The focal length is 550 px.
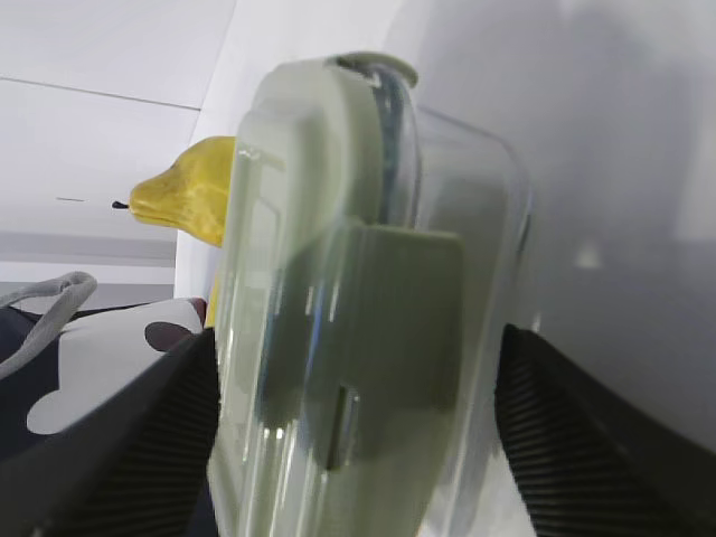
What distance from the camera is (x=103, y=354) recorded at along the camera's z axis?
0.435 metres

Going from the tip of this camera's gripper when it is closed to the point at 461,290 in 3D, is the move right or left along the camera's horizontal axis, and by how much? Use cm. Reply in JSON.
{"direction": "right", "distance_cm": 2.3}

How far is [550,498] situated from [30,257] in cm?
159.4

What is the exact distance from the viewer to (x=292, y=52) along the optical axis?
35.1cm

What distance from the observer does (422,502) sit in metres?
0.129

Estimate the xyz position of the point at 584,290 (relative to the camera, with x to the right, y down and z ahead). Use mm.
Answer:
(49, 9, 120)

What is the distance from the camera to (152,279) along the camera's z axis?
152.6cm

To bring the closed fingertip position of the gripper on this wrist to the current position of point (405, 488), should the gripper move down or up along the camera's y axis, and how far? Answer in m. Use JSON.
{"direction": "down", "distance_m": 0.028}

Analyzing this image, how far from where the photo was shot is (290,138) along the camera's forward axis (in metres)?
0.122

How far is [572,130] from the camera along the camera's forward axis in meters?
0.126

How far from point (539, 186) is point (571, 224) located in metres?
0.015

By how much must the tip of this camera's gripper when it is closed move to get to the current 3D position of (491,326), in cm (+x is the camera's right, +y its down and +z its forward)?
(3.7, -0.4, 2.8)

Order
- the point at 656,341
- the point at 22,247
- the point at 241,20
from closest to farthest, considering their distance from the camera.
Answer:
the point at 656,341 < the point at 241,20 < the point at 22,247

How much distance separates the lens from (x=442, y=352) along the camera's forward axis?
0.385 ft

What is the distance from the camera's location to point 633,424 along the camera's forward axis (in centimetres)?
8.0

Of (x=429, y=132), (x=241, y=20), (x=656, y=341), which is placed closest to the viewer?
(x=656, y=341)

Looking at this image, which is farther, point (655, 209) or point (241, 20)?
point (241, 20)

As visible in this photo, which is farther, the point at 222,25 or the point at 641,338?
the point at 222,25

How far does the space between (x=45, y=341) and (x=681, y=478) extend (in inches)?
16.51

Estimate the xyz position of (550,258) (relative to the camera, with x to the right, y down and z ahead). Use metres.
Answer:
(0.045, 0.003, 0.130)

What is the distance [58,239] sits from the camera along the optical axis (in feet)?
4.334

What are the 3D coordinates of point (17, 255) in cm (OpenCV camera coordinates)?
(-87.5, 2.1, 141.1)

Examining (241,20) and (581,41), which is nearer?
(581,41)

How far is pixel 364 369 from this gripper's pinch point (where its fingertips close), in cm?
1.2

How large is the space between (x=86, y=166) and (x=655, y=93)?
988 millimetres

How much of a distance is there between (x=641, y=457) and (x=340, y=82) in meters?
0.085

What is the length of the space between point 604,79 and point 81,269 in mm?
1525
